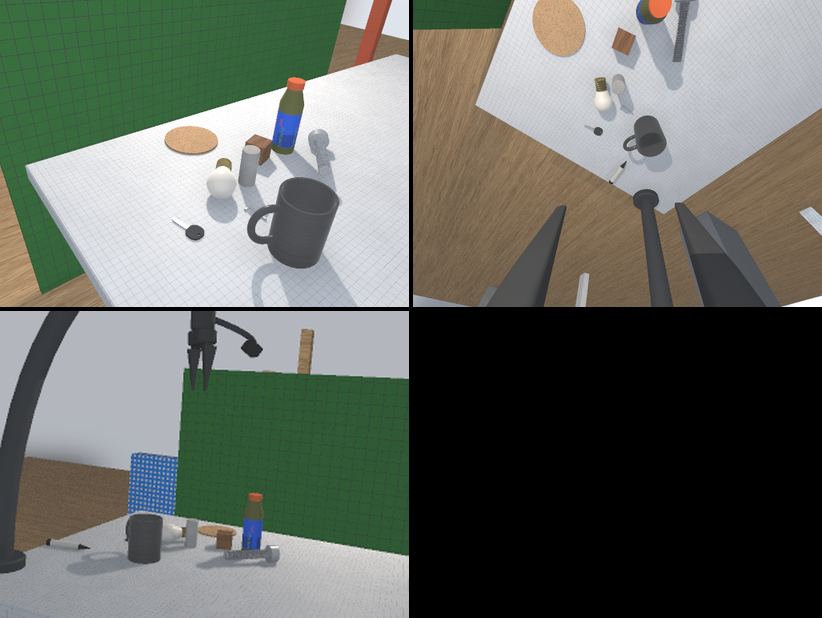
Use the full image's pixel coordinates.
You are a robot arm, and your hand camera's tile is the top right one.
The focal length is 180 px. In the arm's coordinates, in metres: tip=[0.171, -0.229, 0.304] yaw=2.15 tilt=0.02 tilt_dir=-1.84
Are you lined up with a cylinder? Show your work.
Cylinder: at (618, 84)
Where the gripper would land: (618, 91)
Error right in the picture ≈ 0.000 m
Error up in the picture ≈ 0.014 m
Picture right, in the arm's axes = (cos(yaw), sin(yaw)) = (cos(2.15), sin(2.15)) = (-0.547, 0.837)
Picture up, in the arm's axes = (-sin(yaw), cos(yaw)) = (-0.837, -0.547)
Move = error right × picture right + error up × picture up = 0.000 × (-0.547, 0.837) + 0.014 × (-0.837, -0.547) = (-0.012, -0.008) m
Goal = tip + move = (0.171, -0.229) + (-0.012, -0.008) = (0.159, -0.237) m
Length of the move = √((-0.012)² + (-0.008)²) = 0.014 m
Lined up (within 0.02 m)? 0.014 < 0.02, so yes
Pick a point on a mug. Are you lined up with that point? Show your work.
Mug: at (650, 140)
Where the gripper would land: (618, 91)
Error right in the picture ≈ 0.081 m
Error up in the picture ≈ -0.148 m
Picture right, in the arm's axes = (cos(yaw), sin(yaw)) = (cos(2.15), sin(2.15)) = (-0.547, 0.837)
Picture up, in the arm's axes = (-sin(yaw), cos(yaw)) = (-0.837, -0.547)
Move = error right × picture right + error up × picture up = 0.081 × (-0.547, 0.837) + (-0.148) × (-0.837, -0.547) = (0.080, 0.149) m
Goal = tip + move = (0.171, -0.229) + (0.080, 0.149) = (0.251, -0.080) m
Length of the move = √(0.080² + 0.149²) = 0.169 m
Lined up (within 0.02 m)? 0.169 ≥ 0.02, so no
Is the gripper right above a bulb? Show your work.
Bulb: at (602, 96)
Where the gripper would land: (618, 91)
Error right in the picture ≈ -0.037 m
Error up in the picture ≈ -0.016 m
Picture right, in the arm's axes = (cos(yaw), sin(yaw)) = (cos(2.15), sin(2.15)) = (-0.547, 0.837)
Picture up, in the arm's axes = (-sin(yaw), cos(yaw)) = (-0.837, -0.547)
Move = error right × picture right + error up × picture up = -0.037 × (-0.547, 0.837) + (-0.016) × (-0.837, -0.547) = (0.034, -0.022) m
Goal = tip + move = (0.171, -0.229) + (0.034, -0.022) = (0.205, -0.251) m
Length of the move = √(0.034² + (-0.022)²) = 0.040 m
Lined up (within 0.02 m)? 0.040 ≥ 0.02, so no
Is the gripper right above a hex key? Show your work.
Hex key: at (626, 109)
Where the gripper would land: (618, 91)
Error right in the picture ≈ 0.019 m
Error up in the picture ≈ -0.062 m
Picture right, in the arm's axes = (cos(yaw), sin(yaw)) = (cos(2.15), sin(2.15)) = (-0.547, 0.837)
Picture up, in the arm's axes = (-sin(yaw), cos(yaw)) = (-0.837, -0.547)
Move = error right × picture right + error up × picture up = 0.019 × (-0.547, 0.837) + (-0.062) × (-0.837, -0.547) = (0.042, 0.050) m
Goal = tip + move = (0.171, -0.229) + (0.042, 0.050) = (0.213, -0.179) m
Length of the move = √(0.042² + 0.050²) = 0.065 m
Lined up (within 0.02 m)? 0.065 ≥ 0.02, so no
